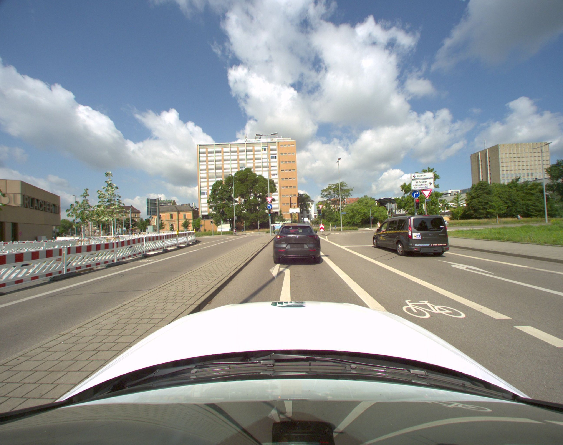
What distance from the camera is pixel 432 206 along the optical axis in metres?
46.9

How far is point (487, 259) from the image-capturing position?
313 inches

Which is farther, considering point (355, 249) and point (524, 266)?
point (355, 249)

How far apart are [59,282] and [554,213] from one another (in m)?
87.6

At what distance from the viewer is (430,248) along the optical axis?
878 centimetres

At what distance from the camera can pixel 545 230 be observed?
1467cm

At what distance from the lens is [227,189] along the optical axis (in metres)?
62.2

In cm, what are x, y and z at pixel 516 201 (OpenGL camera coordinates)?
(6738, 562, -6138)

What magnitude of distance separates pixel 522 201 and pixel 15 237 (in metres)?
103

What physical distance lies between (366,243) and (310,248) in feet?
31.5

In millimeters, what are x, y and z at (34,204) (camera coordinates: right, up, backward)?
(-31254, 2060, -26197)

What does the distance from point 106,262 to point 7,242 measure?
56.2 ft

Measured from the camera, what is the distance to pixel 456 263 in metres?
7.33

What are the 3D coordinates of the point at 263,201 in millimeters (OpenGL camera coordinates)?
(-6857, 5984, -66153)

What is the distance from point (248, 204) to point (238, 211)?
3.71 metres

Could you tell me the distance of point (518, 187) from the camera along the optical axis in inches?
2515

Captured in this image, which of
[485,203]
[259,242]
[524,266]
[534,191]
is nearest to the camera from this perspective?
[524,266]

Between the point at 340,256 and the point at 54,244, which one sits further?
the point at 54,244

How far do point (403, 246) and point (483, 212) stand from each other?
220 ft

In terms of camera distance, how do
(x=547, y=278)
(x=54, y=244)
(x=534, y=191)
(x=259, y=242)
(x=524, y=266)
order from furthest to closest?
(x=534, y=191), (x=54, y=244), (x=259, y=242), (x=524, y=266), (x=547, y=278)

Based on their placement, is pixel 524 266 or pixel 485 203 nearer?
pixel 524 266

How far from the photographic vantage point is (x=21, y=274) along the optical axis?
7640 mm

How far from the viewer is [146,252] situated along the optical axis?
1198cm
